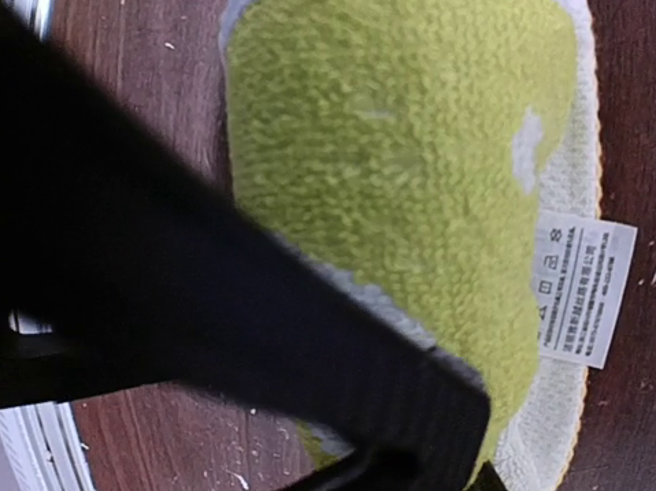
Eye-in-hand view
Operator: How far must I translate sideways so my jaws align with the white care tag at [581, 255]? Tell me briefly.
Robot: Close to 3.6 cm to the right.
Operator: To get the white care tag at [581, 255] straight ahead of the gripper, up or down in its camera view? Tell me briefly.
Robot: Up from the camera's view.
